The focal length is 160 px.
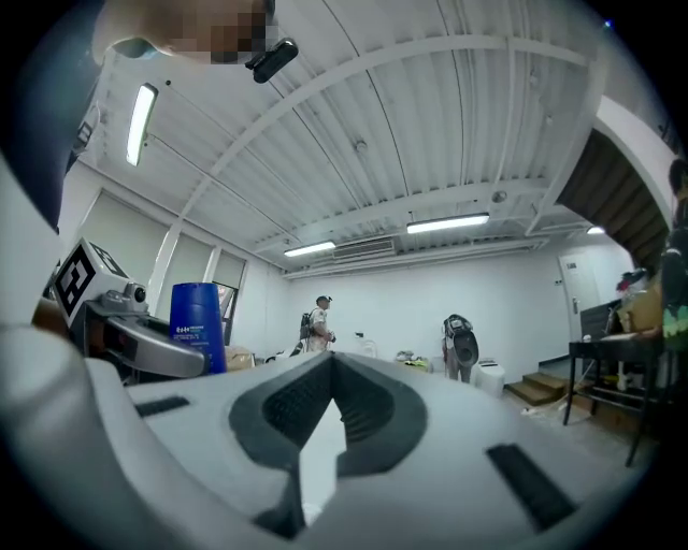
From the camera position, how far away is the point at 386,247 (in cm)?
274.0

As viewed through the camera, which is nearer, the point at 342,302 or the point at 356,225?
the point at 356,225

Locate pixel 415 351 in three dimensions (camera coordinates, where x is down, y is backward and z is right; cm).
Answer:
(141.7, -260.3, 139.0)

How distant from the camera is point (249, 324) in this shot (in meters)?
3.408

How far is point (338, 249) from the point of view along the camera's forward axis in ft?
10.307

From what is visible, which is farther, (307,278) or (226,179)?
(307,278)

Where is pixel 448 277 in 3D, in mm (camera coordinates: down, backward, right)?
(89, -2707, 2068)

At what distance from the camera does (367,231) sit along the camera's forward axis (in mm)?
2779

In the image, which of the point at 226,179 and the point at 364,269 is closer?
the point at 226,179

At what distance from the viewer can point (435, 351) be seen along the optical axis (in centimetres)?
243.5

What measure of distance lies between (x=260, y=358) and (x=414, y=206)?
4313 millimetres

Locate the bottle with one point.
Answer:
(198, 321)

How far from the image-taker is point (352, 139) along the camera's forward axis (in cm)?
132.4

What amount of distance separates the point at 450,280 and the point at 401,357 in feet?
5.391

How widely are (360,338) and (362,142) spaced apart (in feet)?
10.494

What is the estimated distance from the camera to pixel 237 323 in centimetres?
317.2

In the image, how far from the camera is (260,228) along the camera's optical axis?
9.354ft

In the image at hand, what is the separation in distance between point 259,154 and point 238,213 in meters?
1.303
